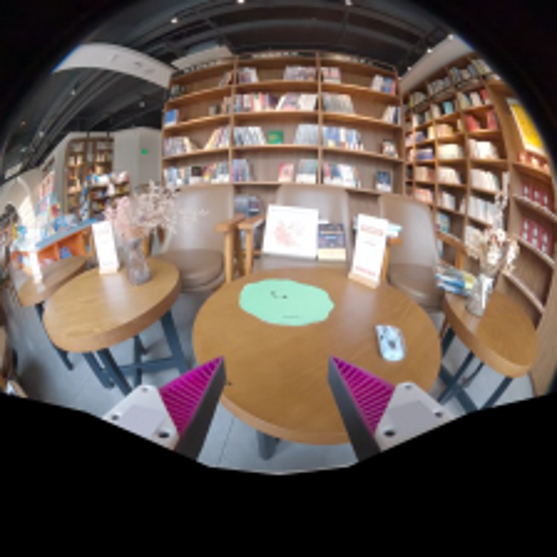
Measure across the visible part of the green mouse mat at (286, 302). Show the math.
Physical span ≈ 24.3 cm
Opposite edges: (239, 302), (331, 302)
Span in pixels = 331 - 239 = 92 px
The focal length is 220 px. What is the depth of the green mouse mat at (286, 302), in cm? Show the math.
Depth = focal length * physical span / span in pixels = 220 * 24.3 / 92 = 58.1 cm
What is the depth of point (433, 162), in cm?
232.6
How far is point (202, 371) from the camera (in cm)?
12.5
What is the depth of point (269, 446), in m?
0.509
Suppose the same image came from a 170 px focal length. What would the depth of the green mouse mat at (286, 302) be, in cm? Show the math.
Depth = focal length * physical span / span in pixels = 170 * 24.3 / 92 = 44.9 cm
